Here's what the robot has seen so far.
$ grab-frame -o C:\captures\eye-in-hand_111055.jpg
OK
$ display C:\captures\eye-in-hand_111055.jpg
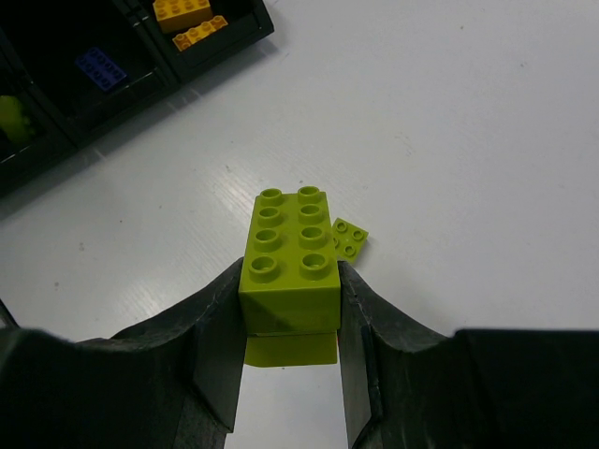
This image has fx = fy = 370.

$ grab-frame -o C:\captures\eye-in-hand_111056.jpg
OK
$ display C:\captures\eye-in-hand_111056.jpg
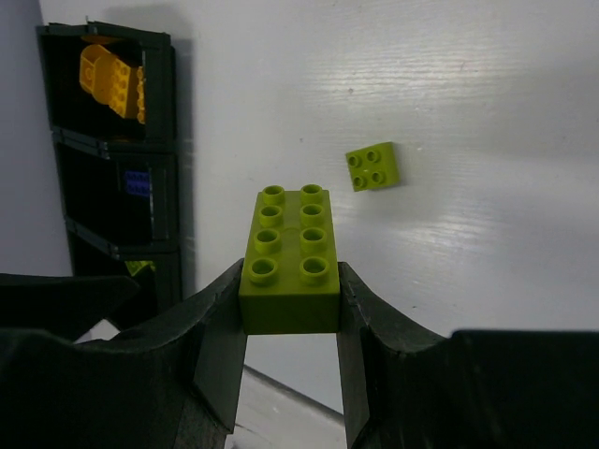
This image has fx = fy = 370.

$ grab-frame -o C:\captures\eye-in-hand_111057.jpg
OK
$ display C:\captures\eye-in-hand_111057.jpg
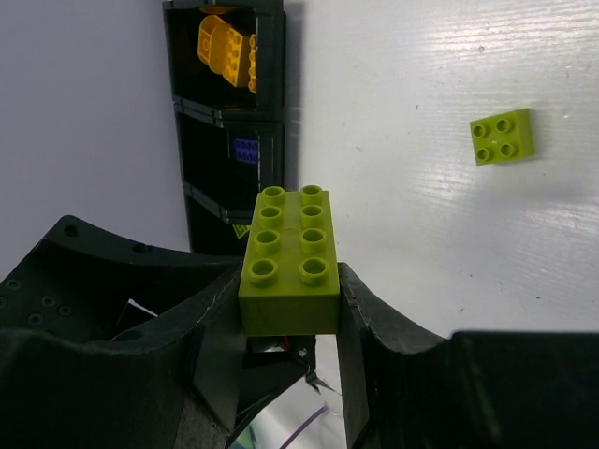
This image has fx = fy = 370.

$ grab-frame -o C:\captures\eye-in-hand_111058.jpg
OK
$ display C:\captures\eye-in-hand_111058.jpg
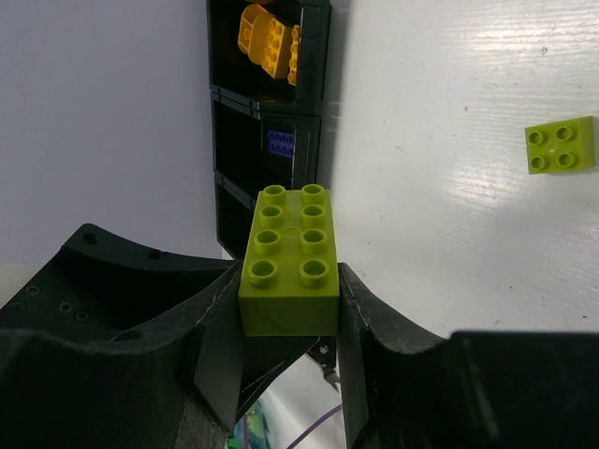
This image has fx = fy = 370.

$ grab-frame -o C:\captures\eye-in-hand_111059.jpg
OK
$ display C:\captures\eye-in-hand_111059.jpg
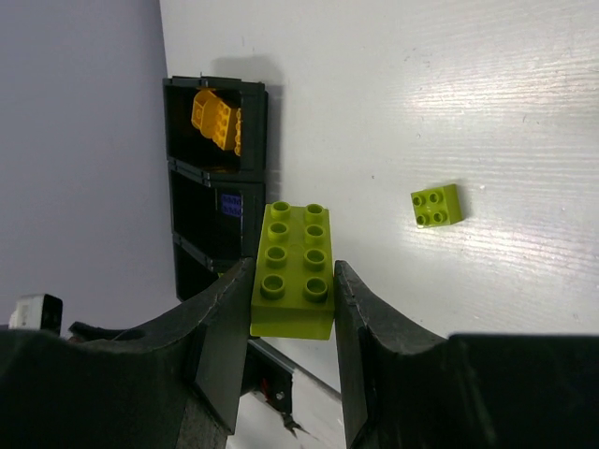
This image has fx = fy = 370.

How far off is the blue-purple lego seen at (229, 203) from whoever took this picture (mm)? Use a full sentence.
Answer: From where the picture was taken, the blue-purple lego seen at (229, 203) is about 571 mm away.
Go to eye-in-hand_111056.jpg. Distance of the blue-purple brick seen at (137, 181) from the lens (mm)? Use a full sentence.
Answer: In camera coordinates, the blue-purple brick seen at (137, 181) has a depth of 488 mm.
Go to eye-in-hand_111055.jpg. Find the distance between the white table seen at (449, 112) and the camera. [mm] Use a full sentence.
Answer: The distance between the lens and the white table seen at (449, 112) is 385 mm.
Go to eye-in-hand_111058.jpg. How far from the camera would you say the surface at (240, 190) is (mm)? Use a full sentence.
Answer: Looking through the camera, the surface at (240, 190) is about 493 mm away.
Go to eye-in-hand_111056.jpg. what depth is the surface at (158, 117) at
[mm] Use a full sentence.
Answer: The depth of the surface at (158, 117) is 393 mm.
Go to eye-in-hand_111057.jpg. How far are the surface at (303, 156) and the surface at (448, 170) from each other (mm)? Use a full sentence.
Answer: The straight-line distance between the surface at (303, 156) and the surface at (448, 170) is 187 mm.
